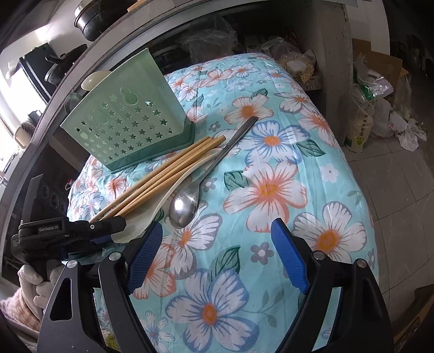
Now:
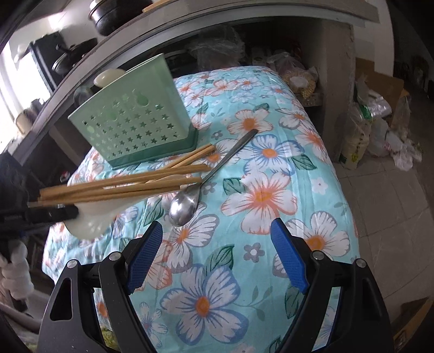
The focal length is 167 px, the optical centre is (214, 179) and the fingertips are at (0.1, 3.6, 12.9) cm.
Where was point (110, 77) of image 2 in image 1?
[97, 79]
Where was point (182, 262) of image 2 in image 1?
[186, 267]
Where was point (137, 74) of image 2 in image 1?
[123, 71]
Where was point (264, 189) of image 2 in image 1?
[269, 181]
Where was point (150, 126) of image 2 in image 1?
[142, 125]
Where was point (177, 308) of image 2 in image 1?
[183, 316]
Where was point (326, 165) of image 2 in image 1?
[335, 150]
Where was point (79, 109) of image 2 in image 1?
[70, 116]
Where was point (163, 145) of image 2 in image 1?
[159, 143]
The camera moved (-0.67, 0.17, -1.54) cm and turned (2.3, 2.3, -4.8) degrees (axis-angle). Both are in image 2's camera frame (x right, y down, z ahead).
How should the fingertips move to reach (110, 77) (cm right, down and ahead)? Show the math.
Same point in image 1: (97, 79)
Lens distortion: too large to triangulate
Depth ≈ 16.4 cm
Right of the camera ≈ -14.3 cm
Down from the camera ≈ -14.0 cm
From the fingertips = (right, down, depth) − fingertips = (-14.3, -14.0, 16.4) − (0.1, 3.6, 12.9) = (-14.4, -17.6, 3.5) cm
Is that point where the fingertips would close? no
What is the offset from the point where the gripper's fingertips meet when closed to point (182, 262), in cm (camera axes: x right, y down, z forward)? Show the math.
Same point in image 1: (186, 267)
Lens distortion: large, but it has little effect on this depth
Without the rotation = (186, 267) rotated by (-2.3, -2.3, 4.8) degrees = (171, 274)
Disparity in y = 274 − 262 = 12 px
Pixels from centre = 274 − 179 = 95 px
Depth = (focal length × move down − pixels from centre × move ahead) / disparity = (167 × 0.17 − 95 × (-1.54)) / 12 = (28.39 − (-146.3)) / 12 = 174.69 / 12 = 14.6 cm
Right of the camera ≈ -3.1 cm
Down from the camera ≈ 8.1 cm
From the fingertips = (right, down, depth) − fingertips = (-3.1, 8.1, 14.6) − (0.1, 3.6, 12.9) = (-3.2, 4.5, 1.7) cm
Is that point where the fingertips would close? no
